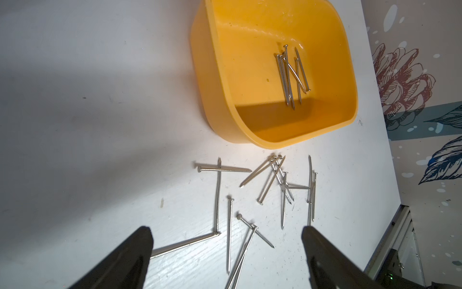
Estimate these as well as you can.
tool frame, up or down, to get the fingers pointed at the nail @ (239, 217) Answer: Down.
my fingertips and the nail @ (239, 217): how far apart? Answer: 96 millimetres.
